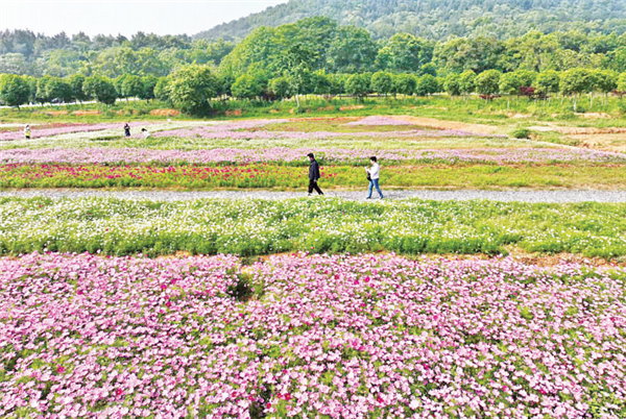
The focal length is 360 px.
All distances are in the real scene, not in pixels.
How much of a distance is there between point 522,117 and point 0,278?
7577 cm

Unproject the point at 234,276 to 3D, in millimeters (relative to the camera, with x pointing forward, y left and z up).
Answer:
(9992, 2177, -1860)

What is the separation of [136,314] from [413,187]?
57.3 ft

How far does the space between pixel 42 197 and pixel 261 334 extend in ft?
53.7

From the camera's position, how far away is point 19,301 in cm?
862

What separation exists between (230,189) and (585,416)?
1892 centimetres

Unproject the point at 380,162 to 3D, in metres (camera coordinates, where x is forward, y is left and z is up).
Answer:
(28.27, -5.26, 3.71)

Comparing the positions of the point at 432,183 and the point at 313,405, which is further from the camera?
the point at 432,183

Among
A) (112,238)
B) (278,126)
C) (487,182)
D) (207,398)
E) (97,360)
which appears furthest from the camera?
(278,126)

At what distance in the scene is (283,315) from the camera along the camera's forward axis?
26.9ft

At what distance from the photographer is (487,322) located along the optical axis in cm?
802

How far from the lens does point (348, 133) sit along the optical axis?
47.9 m

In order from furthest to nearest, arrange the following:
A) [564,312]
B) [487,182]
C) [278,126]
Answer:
[278,126] → [487,182] → [564,312]

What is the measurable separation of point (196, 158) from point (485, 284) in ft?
79.2

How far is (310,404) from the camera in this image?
19.2 ft

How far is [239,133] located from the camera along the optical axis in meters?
47.9

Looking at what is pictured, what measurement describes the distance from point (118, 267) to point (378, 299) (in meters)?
7.31

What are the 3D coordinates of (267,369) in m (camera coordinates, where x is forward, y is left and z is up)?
(6.52, 0.82, -2.89)

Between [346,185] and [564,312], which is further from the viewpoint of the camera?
[346,185]

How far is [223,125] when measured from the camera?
6066 centimetres

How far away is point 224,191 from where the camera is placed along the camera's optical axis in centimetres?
2133

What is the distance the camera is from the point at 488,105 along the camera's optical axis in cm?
7850

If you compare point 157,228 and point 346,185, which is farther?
point 346,185
